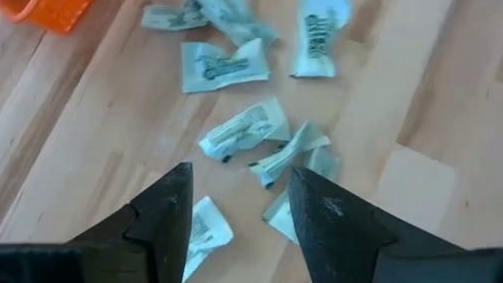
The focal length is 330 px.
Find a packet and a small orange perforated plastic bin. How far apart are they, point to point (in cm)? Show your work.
Packet: at (259, 123), depth: about 21.7 cm
Small orange perforated plastic bin: at (49, 3), depth: about 20.4 cm
Offset in the image plane: about 15.4 cm
Depth offset = 21.7 - 20.4 = 1.3 cm
Straight-line distance = sqrt(offset in the image plane^2 + depth offset^2) = sqrt(15.4^2 + 1.3^2) = 15.5 cm
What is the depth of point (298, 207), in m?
0.10
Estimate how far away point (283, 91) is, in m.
0.23
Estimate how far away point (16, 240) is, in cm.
22.1
